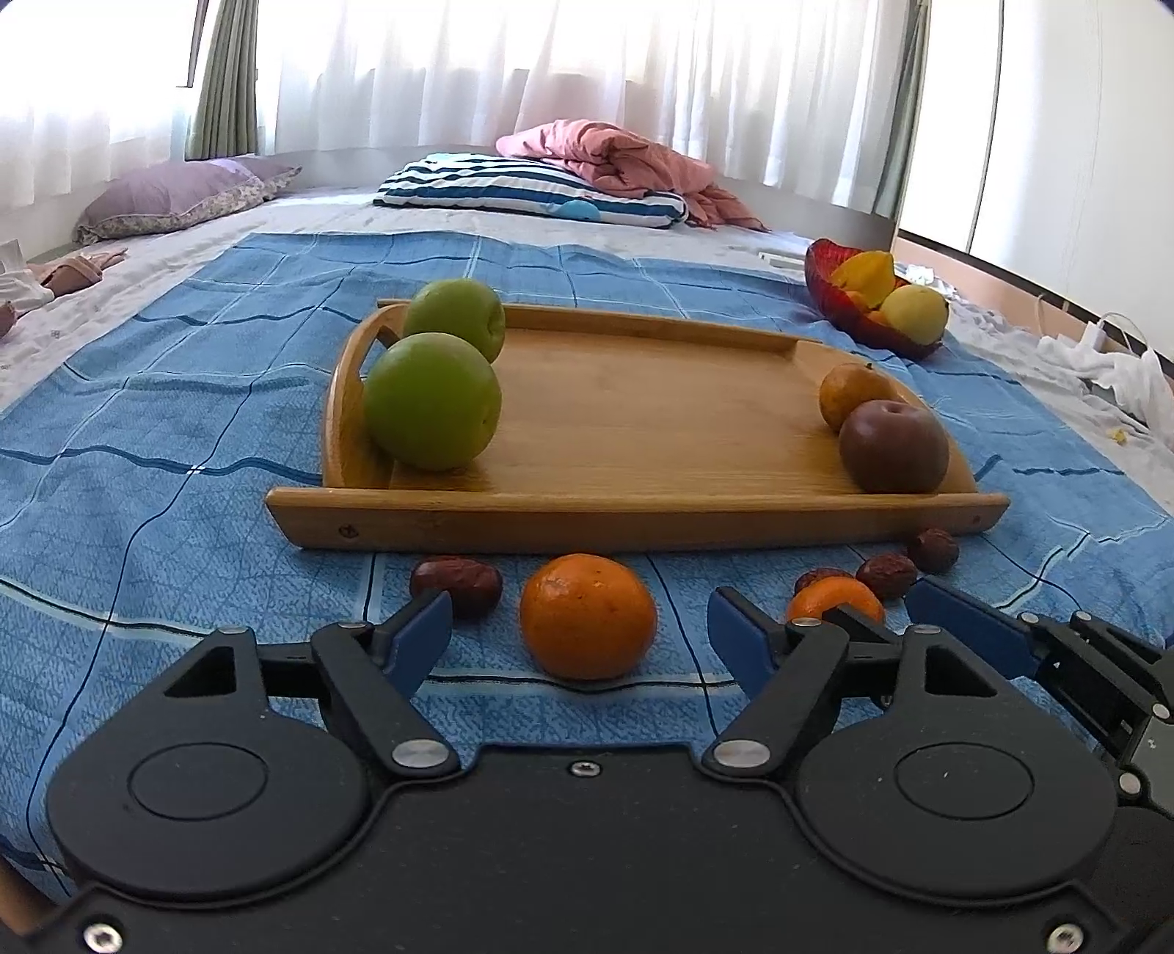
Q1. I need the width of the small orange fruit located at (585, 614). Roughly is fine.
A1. I'd put it at 40mm.

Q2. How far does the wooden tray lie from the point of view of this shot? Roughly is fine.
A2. The wooden tray sits about 294mm away.

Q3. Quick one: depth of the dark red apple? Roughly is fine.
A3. It's 251mm away.

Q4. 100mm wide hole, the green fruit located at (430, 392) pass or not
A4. yes

